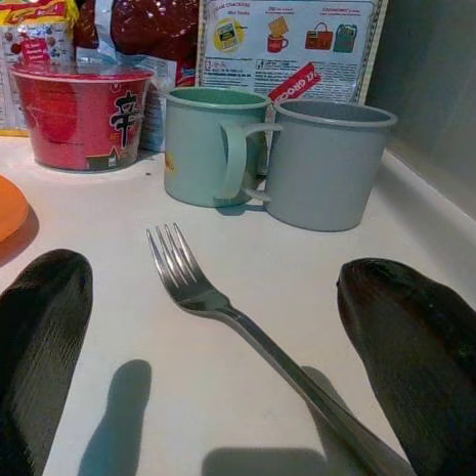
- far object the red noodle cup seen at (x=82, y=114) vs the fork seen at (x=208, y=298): the red noodle cup
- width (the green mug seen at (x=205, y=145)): 8 cm
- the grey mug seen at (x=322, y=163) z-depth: 29 cm
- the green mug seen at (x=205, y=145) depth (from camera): 31 cm
